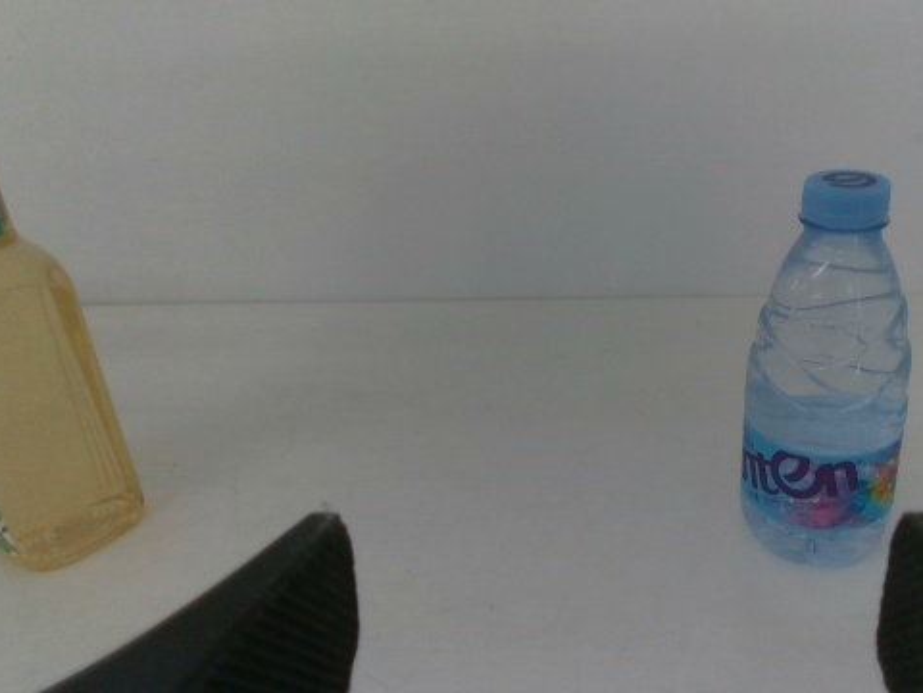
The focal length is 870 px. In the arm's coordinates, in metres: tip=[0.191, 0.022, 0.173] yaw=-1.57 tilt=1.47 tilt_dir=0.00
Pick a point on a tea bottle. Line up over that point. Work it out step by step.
Tea bottle: at (37, 403)
Going straight down, the gripper lands: below the picture
Error right in the picture ≈ -0.233 m
Error up in the picture ≈ 0.224 m
Picture right, in the arm's axes = (cos(yaw), sin(yaw)) = (cos(-1.57), sin(-1.57)) = (0.001, -1.000)
Picture up, in the arm's axes = (-sin(yaw), cos(yaw)) = (1.000, 0.001)
Move = error right × picture right + error up × picture up = -0.233 × (0.001, -1.000) + 0.224 × (1.000, 0.001) = (0.224, 0.233) m
New position = tip + move = (0.191, 0.022) + (0.224, 0.233) = (0.415, 0.255) m
Length of the move = √(0.224² + 0.233²) = 0.323 m
Already lined up (within 0.02 m)? 0.323 ≥ 0.02, so no
